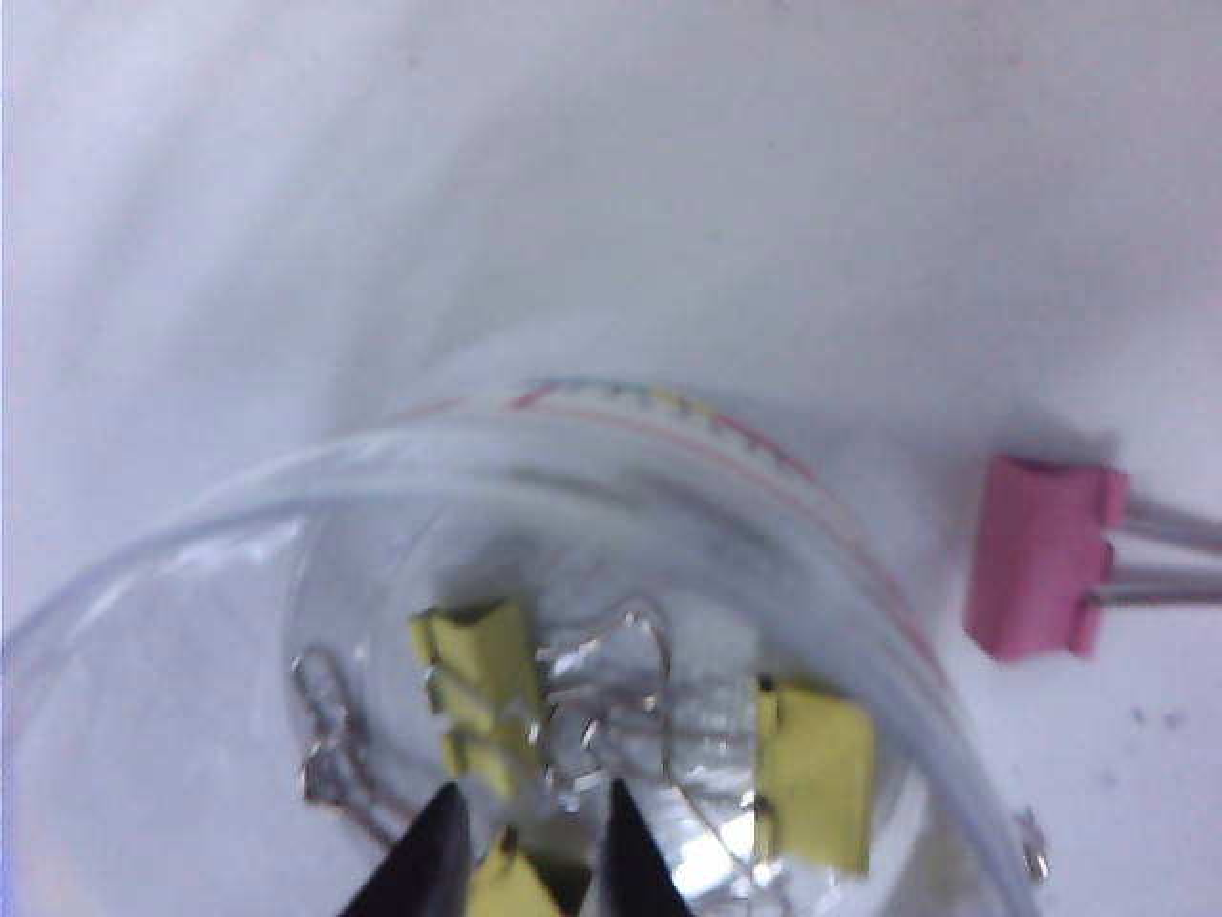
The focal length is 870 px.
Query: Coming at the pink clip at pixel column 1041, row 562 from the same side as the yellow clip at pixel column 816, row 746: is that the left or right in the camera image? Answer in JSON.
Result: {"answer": "left"}
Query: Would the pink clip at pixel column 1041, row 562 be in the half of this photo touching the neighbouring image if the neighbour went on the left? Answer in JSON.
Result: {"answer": "no"}
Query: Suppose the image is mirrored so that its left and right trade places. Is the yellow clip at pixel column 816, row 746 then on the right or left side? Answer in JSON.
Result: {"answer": "left"}
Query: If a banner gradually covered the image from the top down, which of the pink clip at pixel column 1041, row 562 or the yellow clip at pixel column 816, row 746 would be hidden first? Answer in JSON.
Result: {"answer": "the pink clip"}
